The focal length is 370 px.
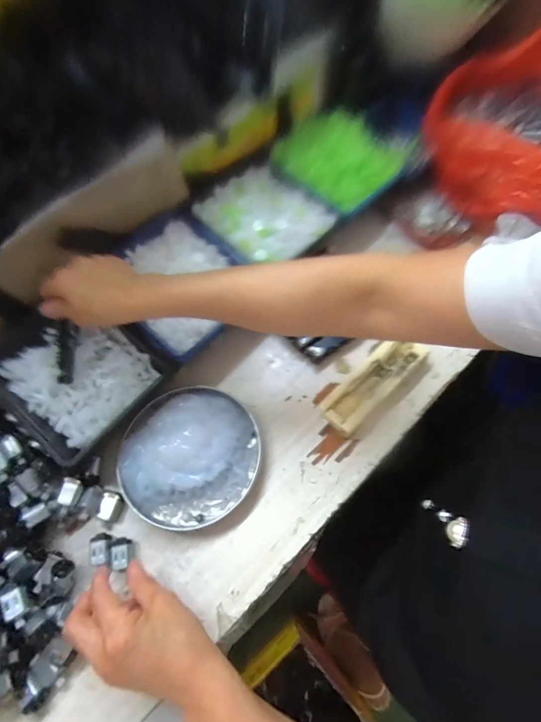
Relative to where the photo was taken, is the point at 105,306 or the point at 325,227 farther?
the point at 325,227

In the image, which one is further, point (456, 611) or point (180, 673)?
point (456, 611)

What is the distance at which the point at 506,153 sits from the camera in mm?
468

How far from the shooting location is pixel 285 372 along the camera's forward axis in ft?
1.48

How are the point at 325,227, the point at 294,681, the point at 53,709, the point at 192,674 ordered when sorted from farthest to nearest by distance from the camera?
the point at 294,681
the point at 325,227
the point at 53,709
the point at 192,674

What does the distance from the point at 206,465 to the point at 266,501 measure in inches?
2.81

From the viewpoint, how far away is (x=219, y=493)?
1.264ft

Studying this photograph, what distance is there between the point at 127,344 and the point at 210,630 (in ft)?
0.98

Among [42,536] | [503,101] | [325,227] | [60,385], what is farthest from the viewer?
[503,101]

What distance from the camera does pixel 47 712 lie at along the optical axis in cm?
30.3

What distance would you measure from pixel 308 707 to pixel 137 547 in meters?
0.51

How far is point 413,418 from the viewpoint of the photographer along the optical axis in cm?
41.3

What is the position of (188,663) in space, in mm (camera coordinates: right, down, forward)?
(-58, 213, 262)

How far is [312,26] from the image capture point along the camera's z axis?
2.607 feet

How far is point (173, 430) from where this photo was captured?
1.284ft

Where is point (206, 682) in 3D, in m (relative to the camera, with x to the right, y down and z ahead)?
(-0.045, 0.224, 0.260)

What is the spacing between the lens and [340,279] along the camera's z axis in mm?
289

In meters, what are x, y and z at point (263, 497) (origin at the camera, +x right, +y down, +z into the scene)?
(-0.007, 0.139, 0.379)

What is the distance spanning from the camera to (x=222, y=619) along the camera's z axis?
331 millimetres

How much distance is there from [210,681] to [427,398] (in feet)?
1.08

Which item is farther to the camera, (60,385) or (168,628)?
(60,385)

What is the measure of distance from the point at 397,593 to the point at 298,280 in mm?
364

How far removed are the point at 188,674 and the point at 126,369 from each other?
283mm
